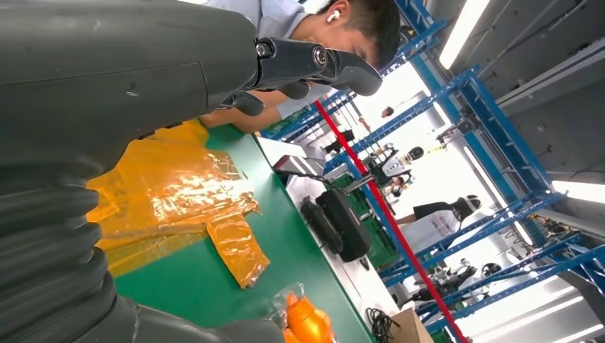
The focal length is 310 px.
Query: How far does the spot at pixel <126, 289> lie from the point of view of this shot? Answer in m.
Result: I'd estimate 0.336 m.
